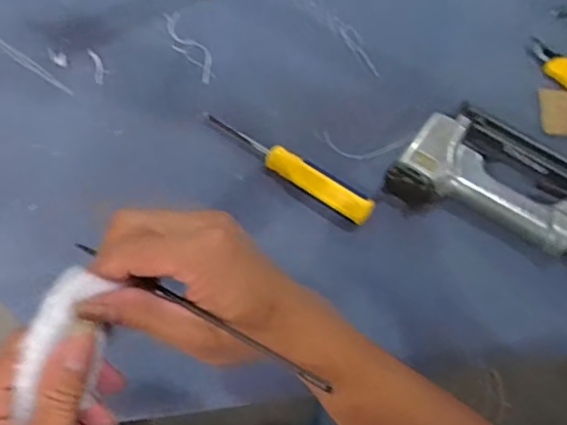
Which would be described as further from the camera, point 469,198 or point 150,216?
point 469,198

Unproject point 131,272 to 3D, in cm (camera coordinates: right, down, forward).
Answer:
(-7.4, 2.9, 27.7)

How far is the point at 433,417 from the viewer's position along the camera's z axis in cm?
34.5

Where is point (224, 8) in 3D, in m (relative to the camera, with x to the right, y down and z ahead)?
(-0.073, -0.252, 0.700)

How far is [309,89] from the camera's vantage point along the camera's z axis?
2.019 ft

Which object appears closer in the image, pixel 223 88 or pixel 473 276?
pixel 473 276

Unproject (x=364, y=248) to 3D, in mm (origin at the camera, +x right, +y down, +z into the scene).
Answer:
(75, 34, 530)

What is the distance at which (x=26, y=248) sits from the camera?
53.8 centimetres

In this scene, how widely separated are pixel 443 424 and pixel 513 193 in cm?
27.1

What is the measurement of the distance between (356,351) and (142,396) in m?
0.228

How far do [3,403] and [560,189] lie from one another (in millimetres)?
505

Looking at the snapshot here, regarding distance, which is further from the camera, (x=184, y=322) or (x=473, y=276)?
(x=473, y=276)

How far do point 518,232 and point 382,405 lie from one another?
0.896 feet

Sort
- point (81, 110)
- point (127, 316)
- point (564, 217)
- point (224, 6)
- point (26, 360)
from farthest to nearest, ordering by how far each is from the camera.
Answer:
point (224, 6), point (81, 110), point (564, 217), point (127, 316), point (26, 360)

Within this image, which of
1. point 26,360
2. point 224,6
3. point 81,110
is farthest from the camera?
point 224,6

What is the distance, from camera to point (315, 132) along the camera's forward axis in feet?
1.939

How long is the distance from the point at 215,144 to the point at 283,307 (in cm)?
31.1

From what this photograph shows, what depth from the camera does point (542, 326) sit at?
0.526 metres

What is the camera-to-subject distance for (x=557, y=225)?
1.715 ft

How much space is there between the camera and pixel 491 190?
0.541m

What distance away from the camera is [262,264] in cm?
30.8

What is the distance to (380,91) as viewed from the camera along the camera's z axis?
2.078ft

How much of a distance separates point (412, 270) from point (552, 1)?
17.04 inches
